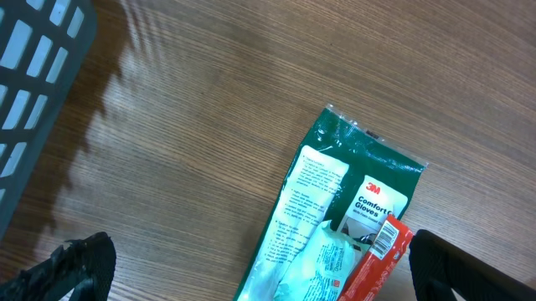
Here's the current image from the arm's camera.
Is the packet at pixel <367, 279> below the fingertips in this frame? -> Yes.
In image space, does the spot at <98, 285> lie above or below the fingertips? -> Below.
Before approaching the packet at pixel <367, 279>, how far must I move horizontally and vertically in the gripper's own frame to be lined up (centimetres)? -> Right 8.7 centimetres, then down 13.3 centimetres.
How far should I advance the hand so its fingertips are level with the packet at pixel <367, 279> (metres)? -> Roughly 0.092 metres.
